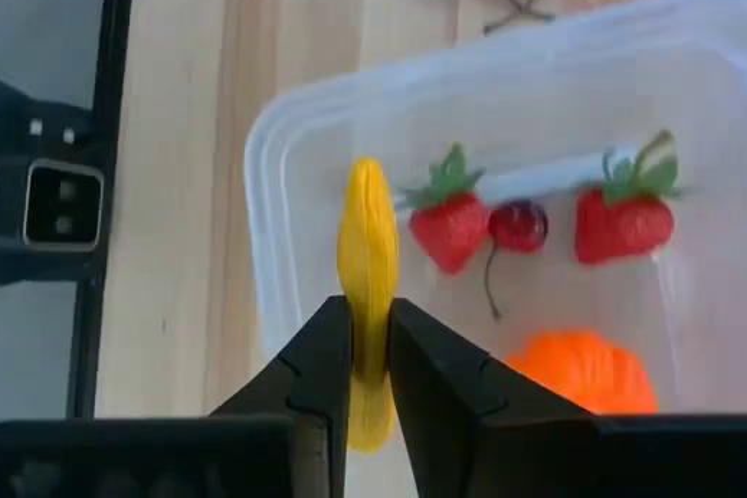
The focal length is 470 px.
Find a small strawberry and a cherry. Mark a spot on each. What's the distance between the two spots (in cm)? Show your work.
Small strawberry: pixel (446, 223), depth ≈ 18.6 cm
Cherry: pixel (517, 223), depth ≈ 18.6 cm
Gap in the image plane ≈ 2.8 cm
Depth gap = 18.6 - 18.6 = 0.0 cm
Distance = √(gap in the image plane² + depth gap²) = √(2.8² + 0.0²) = 2.8 cm
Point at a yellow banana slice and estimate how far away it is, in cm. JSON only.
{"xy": [367, 245], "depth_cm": 10.6}
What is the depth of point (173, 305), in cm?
25.6
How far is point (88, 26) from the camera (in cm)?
27.9
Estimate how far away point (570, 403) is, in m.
0.06
